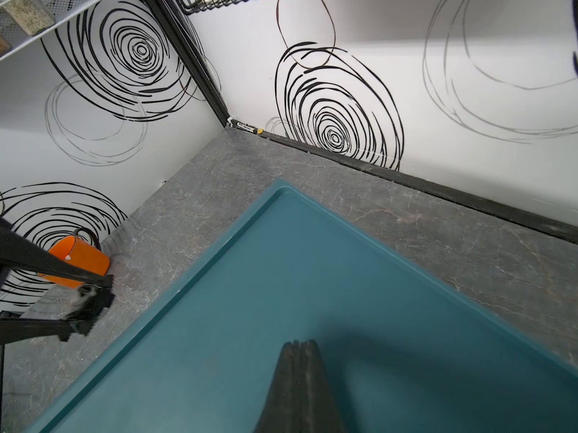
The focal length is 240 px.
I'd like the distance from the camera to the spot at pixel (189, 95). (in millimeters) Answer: 718
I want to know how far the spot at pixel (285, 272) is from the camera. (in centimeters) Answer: 12.1
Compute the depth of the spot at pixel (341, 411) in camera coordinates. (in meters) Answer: 0.087
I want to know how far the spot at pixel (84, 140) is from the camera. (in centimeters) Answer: 60.8
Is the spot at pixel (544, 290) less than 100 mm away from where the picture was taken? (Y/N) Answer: N
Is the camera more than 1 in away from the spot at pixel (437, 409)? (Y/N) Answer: Y
